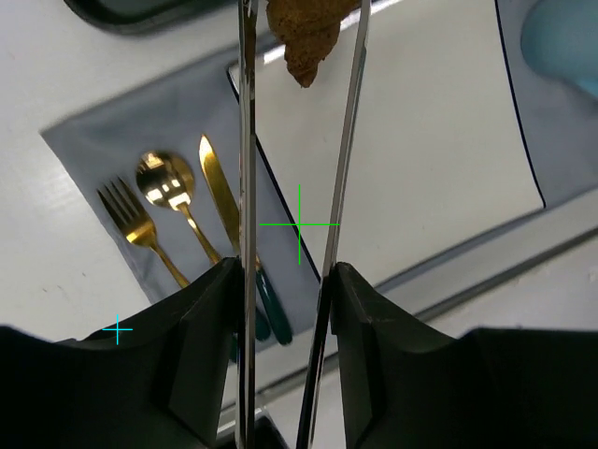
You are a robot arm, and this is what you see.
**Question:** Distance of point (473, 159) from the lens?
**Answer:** It's roughly 31.6 cm from the lens.

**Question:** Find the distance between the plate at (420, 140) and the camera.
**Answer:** The camera is 30.7 cm from the plate at (420, 140).

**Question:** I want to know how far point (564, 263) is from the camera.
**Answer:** About 37.6 cm.

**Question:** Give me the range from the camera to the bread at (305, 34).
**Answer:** Looks like 20.6 cm.

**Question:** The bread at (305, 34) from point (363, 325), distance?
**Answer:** About 18.0 cm apart.

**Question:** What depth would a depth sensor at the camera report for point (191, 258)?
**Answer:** Somewhere near 30.4 cm.

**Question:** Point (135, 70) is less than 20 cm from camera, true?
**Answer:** no

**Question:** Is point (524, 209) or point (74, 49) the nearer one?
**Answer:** It's point (74, 49).

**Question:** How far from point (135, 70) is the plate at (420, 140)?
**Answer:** That's roughly 22.8 cm.

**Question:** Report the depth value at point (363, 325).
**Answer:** 8.3 cm.

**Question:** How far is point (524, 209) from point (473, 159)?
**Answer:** I'd say 6.9 cm.

